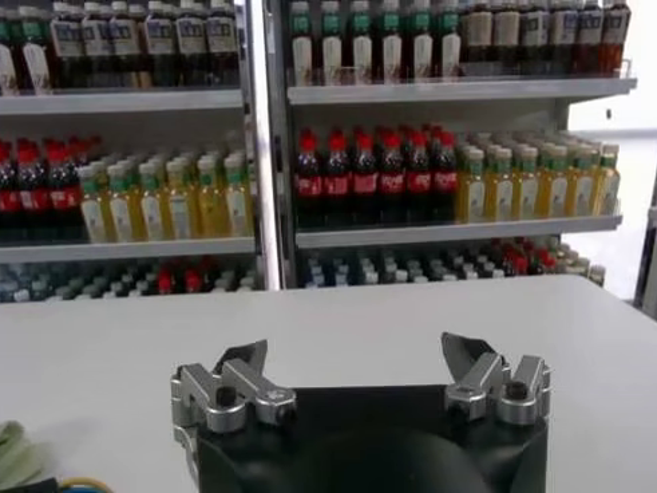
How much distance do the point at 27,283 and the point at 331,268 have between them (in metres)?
0.868

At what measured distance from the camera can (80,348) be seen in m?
0.501

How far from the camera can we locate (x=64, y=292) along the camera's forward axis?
1.253 meters

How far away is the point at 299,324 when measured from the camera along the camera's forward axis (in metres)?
0.534

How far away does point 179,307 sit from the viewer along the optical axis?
1.941 feet

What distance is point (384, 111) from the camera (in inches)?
55.62

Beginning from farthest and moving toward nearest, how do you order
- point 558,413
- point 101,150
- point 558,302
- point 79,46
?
point 101,150 → point 79,46 → point 558,302 → point 558,413

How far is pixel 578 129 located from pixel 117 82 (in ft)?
4.625

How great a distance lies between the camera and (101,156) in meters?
1.360

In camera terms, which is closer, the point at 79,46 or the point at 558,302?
the point at 558,302

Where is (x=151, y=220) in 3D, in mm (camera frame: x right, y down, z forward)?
(-449, -66, 1150)

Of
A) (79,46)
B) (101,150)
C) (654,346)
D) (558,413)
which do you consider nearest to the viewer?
(558,413)

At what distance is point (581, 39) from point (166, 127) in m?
1.200

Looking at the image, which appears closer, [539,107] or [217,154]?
[217,154]

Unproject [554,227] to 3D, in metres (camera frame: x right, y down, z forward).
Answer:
(0.605, -0.052, 1.159)

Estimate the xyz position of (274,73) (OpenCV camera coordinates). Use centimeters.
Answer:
(-11.9, -38.8, 100.3)

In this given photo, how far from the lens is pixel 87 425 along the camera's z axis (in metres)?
0.380

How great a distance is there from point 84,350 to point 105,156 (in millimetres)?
1019

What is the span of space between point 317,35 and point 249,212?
0.468m

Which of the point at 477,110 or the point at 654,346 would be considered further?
the point at 477,110

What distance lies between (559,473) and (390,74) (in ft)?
3.258

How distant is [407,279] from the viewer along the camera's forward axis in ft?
4.166

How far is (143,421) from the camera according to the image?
382mm
